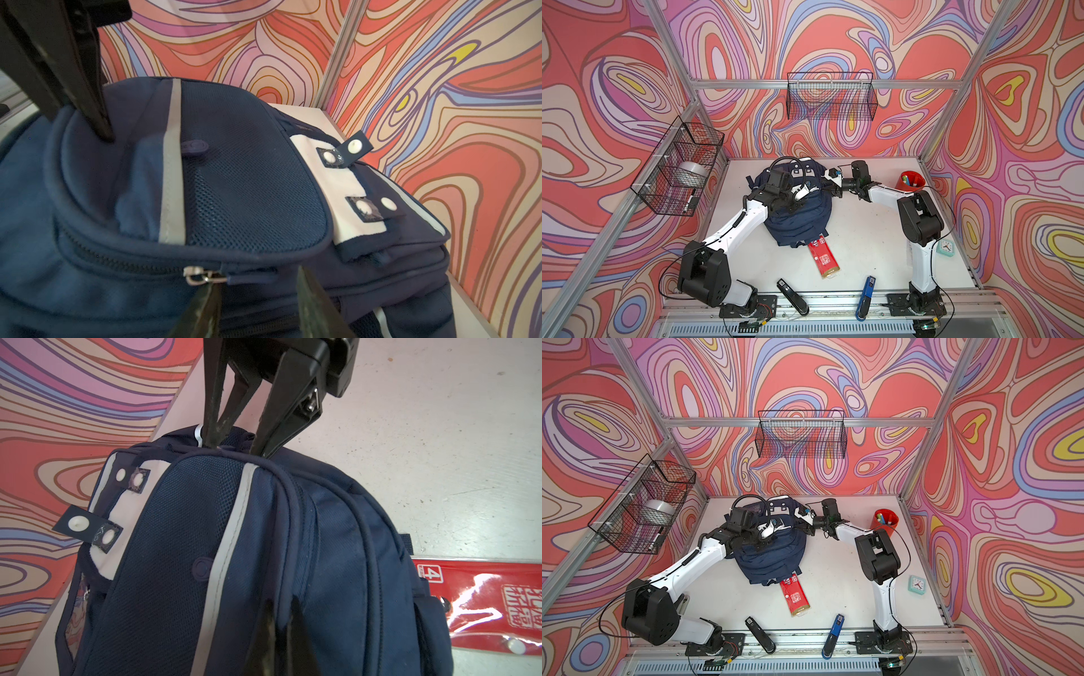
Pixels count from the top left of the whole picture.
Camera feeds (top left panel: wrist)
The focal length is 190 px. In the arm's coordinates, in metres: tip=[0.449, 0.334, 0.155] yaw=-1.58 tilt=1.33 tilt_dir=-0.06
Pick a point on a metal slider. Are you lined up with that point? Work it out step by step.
Metal slider: pixel (196, 275)
Spot straight below the gripper: (258, 275)
Offset right in the picture ≈ -0.029 m
Offset up in the picture ≈ -0.005 m
Picture right, in the arm's axes = (cos(yaw), sin(yaw)) = (cos(-1.58), sin(-1.58)) = (-0.009, -1.000)
Picture up, in the arm's axes = (-sin(yaw), cos(yaw)) = (1.000, -0.009)
Move = offset right × picture right + offset up × picture up = -0.029 × (-0.009, -1.000) + (-0.005) × (1.000, -0.009) = (-0.005, 0.029) m
Target = tip + move = (0.449, 0.334) + (-0.005, 0.029) = (0.444, 0.363) m
Distance to move = √((-0.005)² + 0.029²) = 0.029 m
Lined up (within 0.02 m)? 0.029 ≥ 0.02, so no
